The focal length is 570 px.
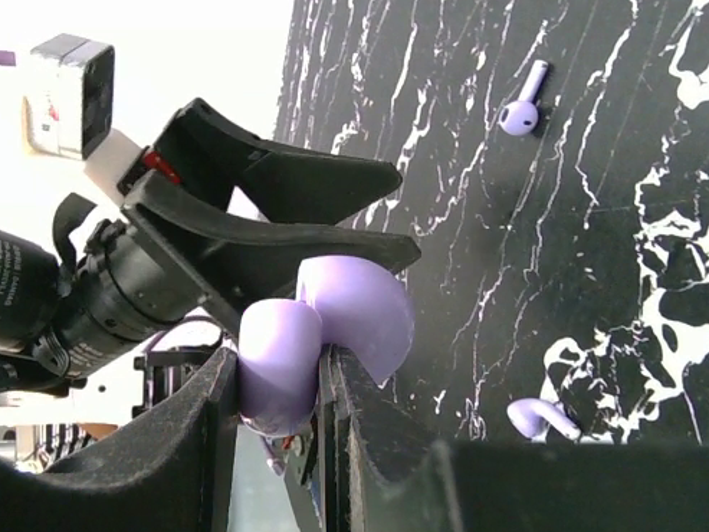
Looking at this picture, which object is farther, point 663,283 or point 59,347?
point 59,347

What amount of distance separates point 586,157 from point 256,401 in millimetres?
171

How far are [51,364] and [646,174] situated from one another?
292mm

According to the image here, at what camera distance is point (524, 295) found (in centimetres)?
26.0

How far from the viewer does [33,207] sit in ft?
2.29

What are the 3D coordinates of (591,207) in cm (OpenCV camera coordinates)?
(9.2, -2.2, 22.8)

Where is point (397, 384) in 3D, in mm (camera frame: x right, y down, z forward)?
(27, 77, 366)

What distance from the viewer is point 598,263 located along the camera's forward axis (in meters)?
0.22

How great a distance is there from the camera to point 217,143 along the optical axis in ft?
0.97

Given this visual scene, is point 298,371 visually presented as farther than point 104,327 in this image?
No

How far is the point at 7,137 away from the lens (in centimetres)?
65.7

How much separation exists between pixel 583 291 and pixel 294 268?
117 millimetres

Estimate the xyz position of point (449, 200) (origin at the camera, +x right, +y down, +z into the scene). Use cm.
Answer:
(5.3, -3.7, 32.6)

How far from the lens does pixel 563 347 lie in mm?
236

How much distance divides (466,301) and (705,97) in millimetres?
143

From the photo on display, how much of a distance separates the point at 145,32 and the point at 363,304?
2.090ft

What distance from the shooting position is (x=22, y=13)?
2.013ft

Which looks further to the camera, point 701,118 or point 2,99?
point 2,99

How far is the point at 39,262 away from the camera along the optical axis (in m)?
0.26

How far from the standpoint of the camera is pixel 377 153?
0.42 m

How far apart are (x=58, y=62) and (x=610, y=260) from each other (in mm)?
223

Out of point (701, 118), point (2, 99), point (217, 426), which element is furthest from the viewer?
point (2, 99)

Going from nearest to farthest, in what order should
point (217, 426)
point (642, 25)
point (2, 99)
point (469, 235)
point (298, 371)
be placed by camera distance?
1. point (217, 426)
2. point (298, 371)
3. point (642, 25)
4. point (469, 235)
5. point (2, 99)
